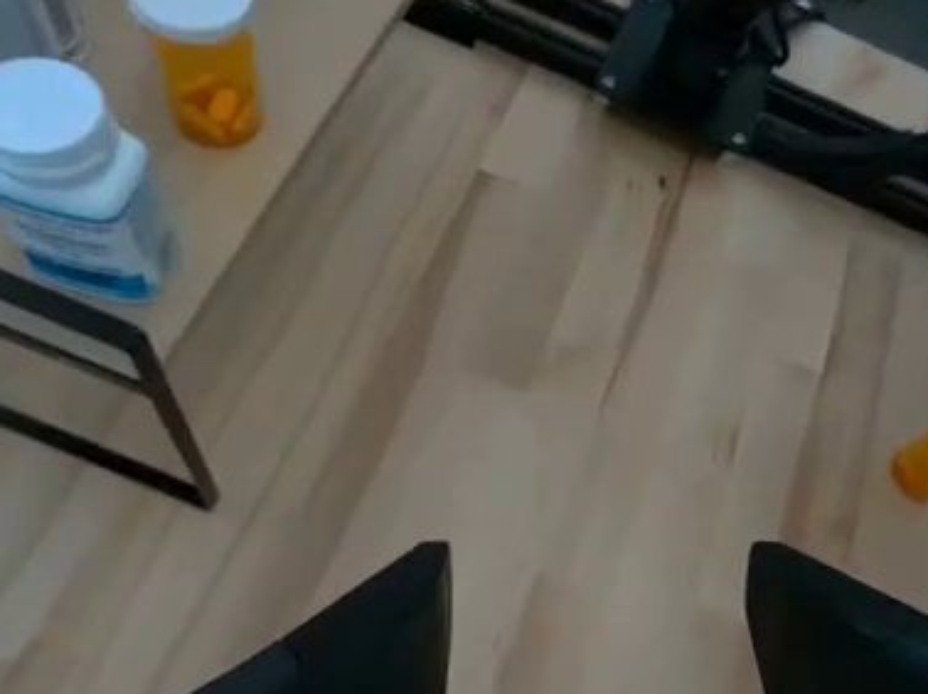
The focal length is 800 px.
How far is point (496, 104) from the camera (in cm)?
59.2
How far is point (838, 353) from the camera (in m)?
0.57
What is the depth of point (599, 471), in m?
0.50
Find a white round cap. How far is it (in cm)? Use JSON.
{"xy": [35, 114], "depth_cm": 24.7}
